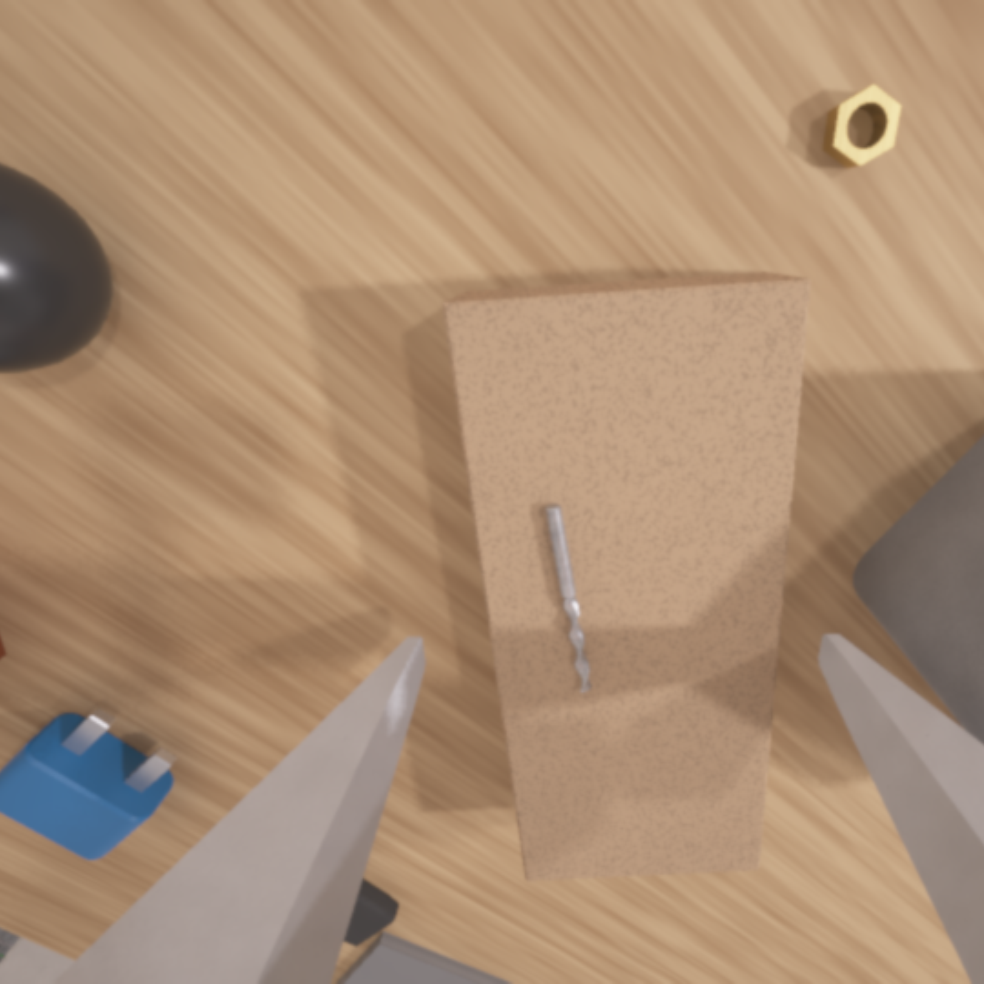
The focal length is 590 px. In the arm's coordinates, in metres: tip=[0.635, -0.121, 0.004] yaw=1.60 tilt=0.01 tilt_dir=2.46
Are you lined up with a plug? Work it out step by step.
Plug: at (81, 784)
Spot straight below the gripper: (621, 643)
Offset right in the image ≈ -0.166 m
Offset up in the image ≈ -0.059 m
Image right, in the arm's axes = (cos(yaw), sin(yaw)) = (cos(1.60), sin(1.60)) = (-0.029, 1.000)
Image up, in the arm's axes = (-sin(yaw), cos(yaw)) = (-1.000, -0.029)
Move = offset right × image right + offset up × image up = -0.166 × (-0.029, 1.000) + (-0.059) × (-1.000, -0.029) = (0.064, -0.164) m
New position = tip + move = (0.635, -0.121) + (0.064, -0.164) = (0.699, -0.285) m
Length of the move = √(0.064² + (-0.164)²) = 0.176 m
Lined up (within 0.02 m)? 0.176 ≥ 0.02, so no
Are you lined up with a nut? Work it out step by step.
Nut: at (881, 119)
Spot straight below the gripper: (621, 643)
Offset right in the image ≈ 0.055 m
Offset up in the image ≈ 0.117 m
Image right, in the arm's axes = (cos(yaw), sin(yaw)) = (cos(1.60), sin(1.60)) = (-0.029, 1.000)
Image up, in the arm's axes = (-sin(yaw), cos(yaw)) = (-1.000, -0.029)
Move = offset right × image right + offset up × image up = 0.055 × (-0.029, 1.000) + 0.117 × (-1.000, -0.029) = (-0.119, 0.052) m
New position = tip + move = (0.635, -0.121) + (-0.119, 0.052) = (0.516, -0.069) m
Length of the move = √((-0.119)² + 0.052²) = 0.130 m
Lined up (within 0.02 m)? 0.130 ≥ 0.02, so no
